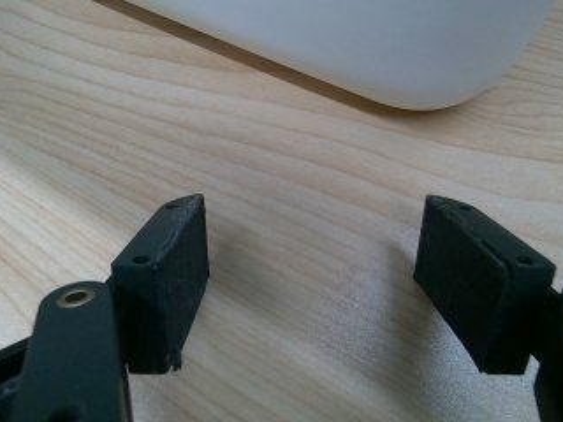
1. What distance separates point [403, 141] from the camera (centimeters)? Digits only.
12.9
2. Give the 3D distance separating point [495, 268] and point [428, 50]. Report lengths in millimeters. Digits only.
69
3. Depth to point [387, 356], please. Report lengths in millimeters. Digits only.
96
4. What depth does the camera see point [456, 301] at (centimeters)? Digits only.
7.7
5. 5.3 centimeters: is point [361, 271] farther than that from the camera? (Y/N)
Y
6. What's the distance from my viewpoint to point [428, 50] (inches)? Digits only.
4.2
